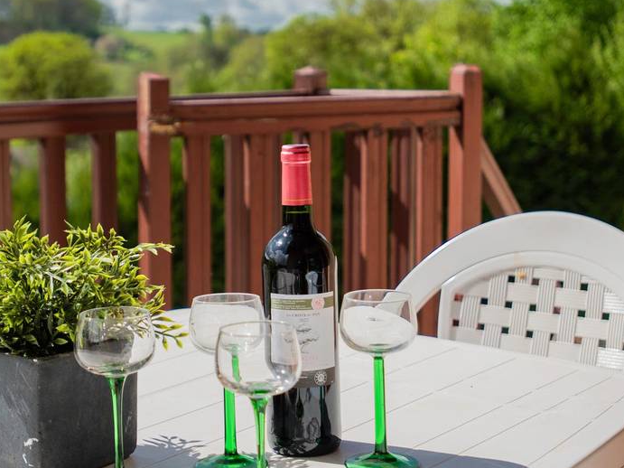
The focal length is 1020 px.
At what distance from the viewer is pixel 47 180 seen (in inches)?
103

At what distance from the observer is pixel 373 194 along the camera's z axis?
3116mm

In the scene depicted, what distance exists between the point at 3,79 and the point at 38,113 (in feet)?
32.8

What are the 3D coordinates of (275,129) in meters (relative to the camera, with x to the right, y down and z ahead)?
(-0.10, -0.28, 2.77)

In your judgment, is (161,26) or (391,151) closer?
(391,151)

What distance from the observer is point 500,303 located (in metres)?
1.82

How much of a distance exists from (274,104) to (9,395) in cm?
186

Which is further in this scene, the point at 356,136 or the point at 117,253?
the point at 356,136

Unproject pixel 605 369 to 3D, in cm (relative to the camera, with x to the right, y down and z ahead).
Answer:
(38, 18, 139)

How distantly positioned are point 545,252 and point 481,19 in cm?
1487

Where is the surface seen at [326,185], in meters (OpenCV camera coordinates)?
(0.04, -0.14, 2.99)

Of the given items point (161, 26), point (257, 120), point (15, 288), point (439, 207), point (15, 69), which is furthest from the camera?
point (161, 26)

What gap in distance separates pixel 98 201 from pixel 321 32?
1235 cm

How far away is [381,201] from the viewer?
3.16 m

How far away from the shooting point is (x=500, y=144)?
7.00 m

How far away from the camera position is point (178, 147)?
5347 mm

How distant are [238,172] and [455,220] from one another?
32.1 inches

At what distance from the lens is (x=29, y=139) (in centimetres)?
258

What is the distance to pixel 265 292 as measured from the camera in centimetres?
102

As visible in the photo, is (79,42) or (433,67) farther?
(79,42)

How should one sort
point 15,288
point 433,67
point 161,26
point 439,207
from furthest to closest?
1. point 161,26
2. point 433,67
3. point 439,207
4. point 15,288

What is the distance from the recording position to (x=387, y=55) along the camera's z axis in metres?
13.7

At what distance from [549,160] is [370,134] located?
4.48 meters
